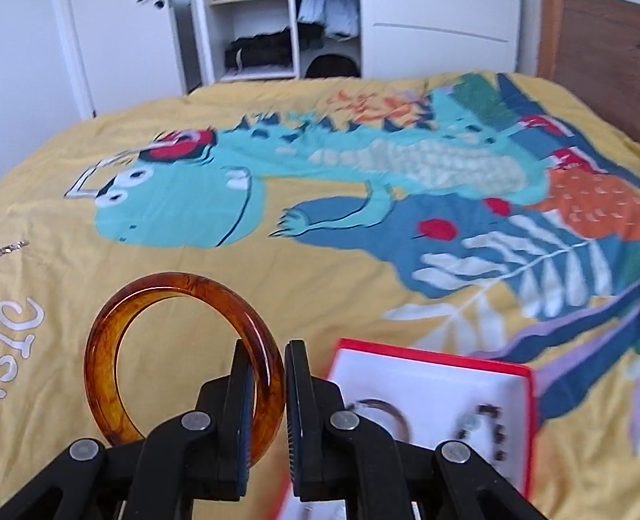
### Let me know the depth of the surface at column 346, row 6.
1236 mm.

### Order the surface at column 371, row 438 and the surface at column 552, row 237 by distance to the camera: which is closest?
The surface at column 371, row 438.

### Can you estimate how far the surface at column 307, row 86 is from the surface at column 245, row 175?
600 mm.

### Can you tell me whether the surface at column 307, row 86 or the surface at column 432, row 374 is closer to the camera?
The surface at column 432, row 374.

### What depth does the camera see the surface at column 245, row 175 at?
658 mm.

### Estimate how far from the lens the surface at column 288, row 237 is.
513 mm.

### Give an estimate of the distance between the surface at column 346, row 6 and the surface at column 371, row 438.
1596 mm.

